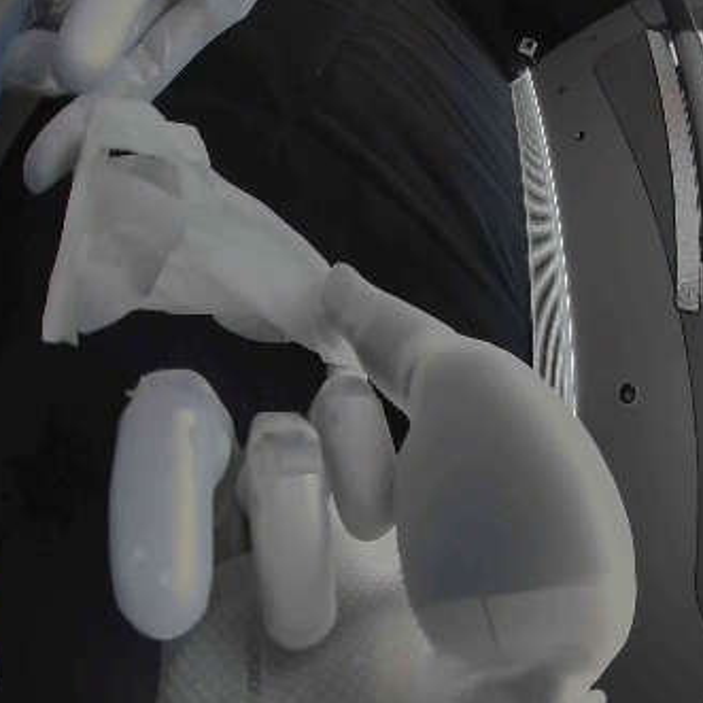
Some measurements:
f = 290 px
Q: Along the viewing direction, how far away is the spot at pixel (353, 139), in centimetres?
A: 83.7 centimetres
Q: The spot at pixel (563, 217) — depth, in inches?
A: 52.2 inches
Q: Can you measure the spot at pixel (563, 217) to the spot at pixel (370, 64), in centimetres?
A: 126.7 centimetres
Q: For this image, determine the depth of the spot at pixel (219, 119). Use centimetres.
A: 60.2 centimetres
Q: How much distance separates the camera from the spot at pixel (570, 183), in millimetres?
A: 1319 millimetres
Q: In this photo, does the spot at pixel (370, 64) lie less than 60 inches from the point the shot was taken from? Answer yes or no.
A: Yes
